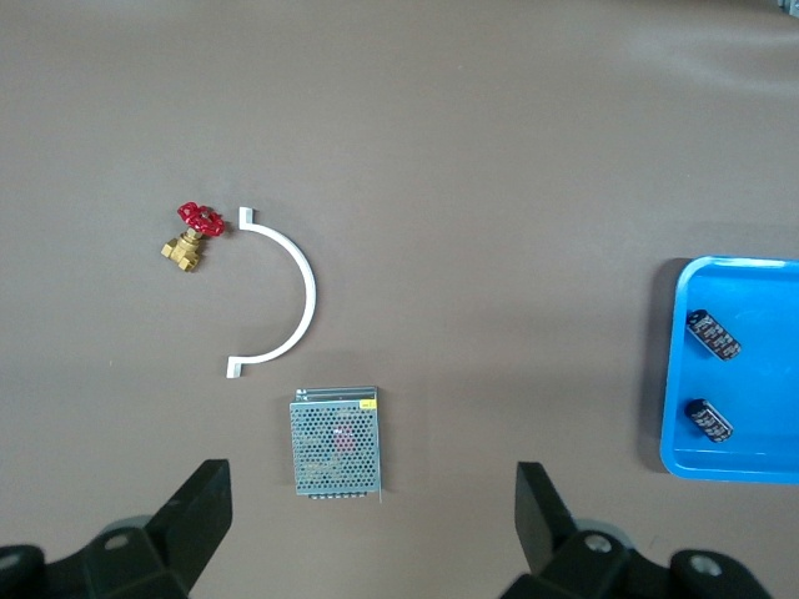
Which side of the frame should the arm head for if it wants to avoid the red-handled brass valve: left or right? right
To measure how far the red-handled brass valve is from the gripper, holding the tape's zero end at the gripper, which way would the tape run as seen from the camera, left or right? left
